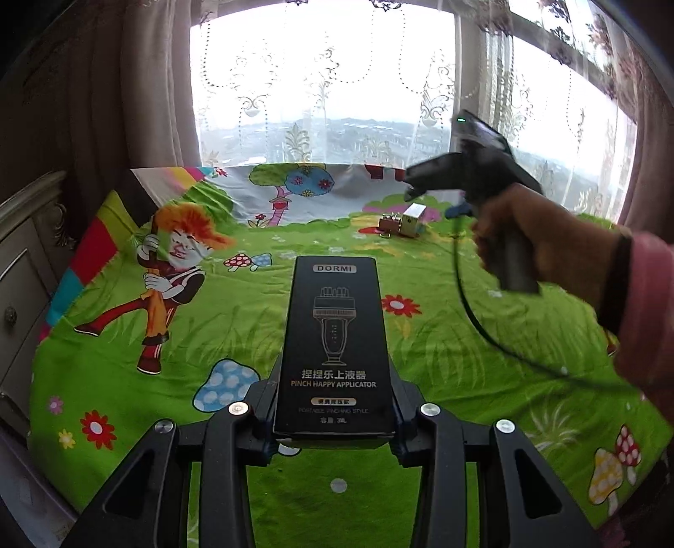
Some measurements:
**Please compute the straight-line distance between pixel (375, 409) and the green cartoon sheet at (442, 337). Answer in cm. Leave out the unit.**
15.9

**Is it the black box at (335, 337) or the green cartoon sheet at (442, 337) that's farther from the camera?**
green cartoon sheet

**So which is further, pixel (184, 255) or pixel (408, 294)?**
pixel (184, 255)

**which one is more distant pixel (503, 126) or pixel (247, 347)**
pixel (503, 126)

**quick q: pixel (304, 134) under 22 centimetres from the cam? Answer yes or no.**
no

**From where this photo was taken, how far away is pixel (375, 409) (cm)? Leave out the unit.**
7.9

